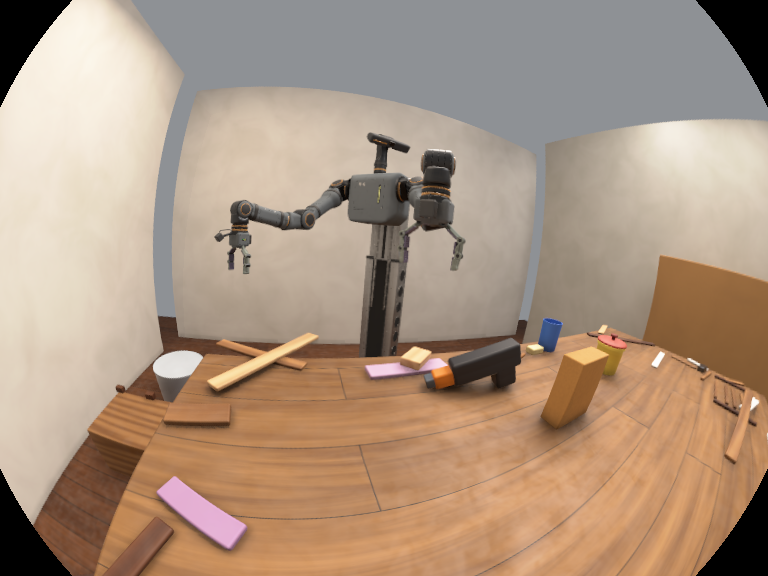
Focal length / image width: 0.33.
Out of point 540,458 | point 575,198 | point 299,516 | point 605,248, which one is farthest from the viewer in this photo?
point 575,198

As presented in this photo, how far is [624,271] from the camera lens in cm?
150.8

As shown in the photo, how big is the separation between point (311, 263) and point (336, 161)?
944 mm

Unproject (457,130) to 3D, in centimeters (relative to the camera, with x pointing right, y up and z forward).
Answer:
(78.4, 167.9, 229.3)

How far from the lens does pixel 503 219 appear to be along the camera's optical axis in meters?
2.674

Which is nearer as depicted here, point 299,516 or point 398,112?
point 299,516

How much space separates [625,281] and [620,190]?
81.7 centimetres

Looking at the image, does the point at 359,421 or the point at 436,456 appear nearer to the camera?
the point at 436,456

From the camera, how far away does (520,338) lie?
296.7cm

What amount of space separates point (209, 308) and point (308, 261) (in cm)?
106.6

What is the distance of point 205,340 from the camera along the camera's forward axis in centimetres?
200.7

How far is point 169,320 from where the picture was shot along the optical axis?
2239mm

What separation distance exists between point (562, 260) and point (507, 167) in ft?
4.121

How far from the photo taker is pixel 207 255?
6.237 ft

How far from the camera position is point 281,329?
2.241 meters

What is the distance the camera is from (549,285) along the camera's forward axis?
238.0cm

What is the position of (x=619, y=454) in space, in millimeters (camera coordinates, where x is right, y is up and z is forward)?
(416, -294, 242)

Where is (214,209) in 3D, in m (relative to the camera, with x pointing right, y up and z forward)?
(-1.492, 0.691, 1.836)

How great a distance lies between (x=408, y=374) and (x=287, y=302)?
1.906m

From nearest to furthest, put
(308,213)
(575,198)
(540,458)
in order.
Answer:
(540,458)
(308,213)
(575,198)

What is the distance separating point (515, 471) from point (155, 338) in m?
2.436

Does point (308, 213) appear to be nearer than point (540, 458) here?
No

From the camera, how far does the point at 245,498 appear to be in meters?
0.196
